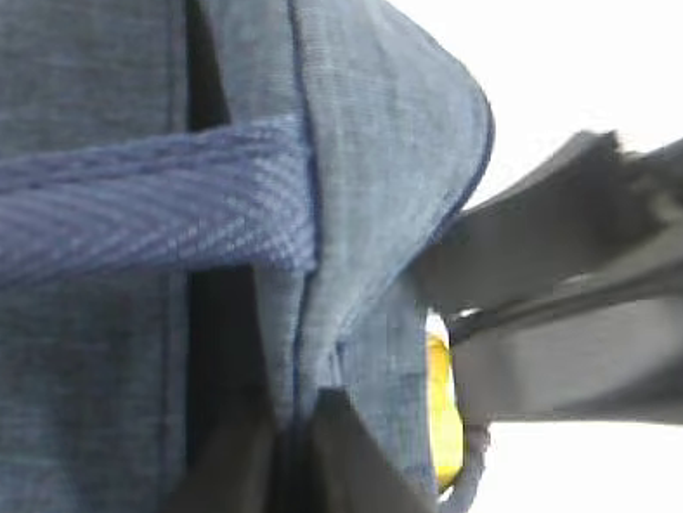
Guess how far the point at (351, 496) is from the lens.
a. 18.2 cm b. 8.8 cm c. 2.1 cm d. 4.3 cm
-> b
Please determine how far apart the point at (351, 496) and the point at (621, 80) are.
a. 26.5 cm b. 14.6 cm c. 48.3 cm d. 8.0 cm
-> c
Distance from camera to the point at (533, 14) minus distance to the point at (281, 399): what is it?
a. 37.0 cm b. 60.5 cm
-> a
